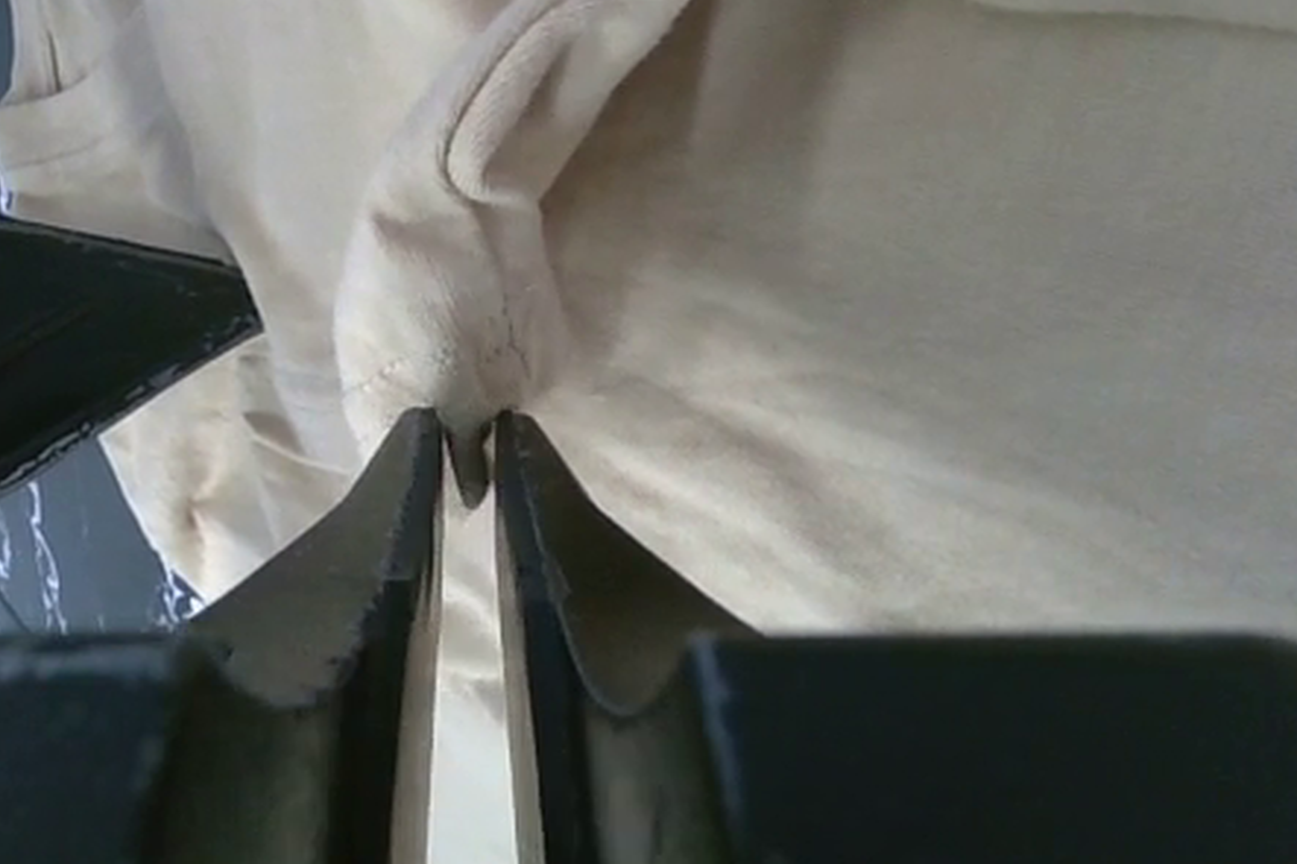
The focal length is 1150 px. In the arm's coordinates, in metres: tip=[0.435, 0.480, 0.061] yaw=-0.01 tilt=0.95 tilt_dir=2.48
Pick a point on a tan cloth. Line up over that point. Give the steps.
Tan cloth: pixel (791, 27)
Where the gripper would land: (599, 375)
Error right in the picture: about 0.025 m
Error up in the picture: about 0.051 m
Picture right, in the arm's axes = (cos(yaw), sin(yaw)) = (cos(-0.01), sin(-0.01)) = (1.000, -0.010)
Picture up, in the arm's axes = (-sin(yaw), cos(yaw)) = (0.010, 1.000)
Move = error right * picture right + error up * picture up = 0.025 * (1.000, -0.010) + 0.051 * (0.010, 1.000) = (0.026, 0.051) m
Goal = tip + move = (0.435, 0.480) + (0.026, 0.051) = (0.461, 0.531) m
Length of the move = sqrt(0.026^2 + 0.051^2) = 0.057 m
Lined up before moving (within 0.02 m)? 0.057 >= 0.02, so no
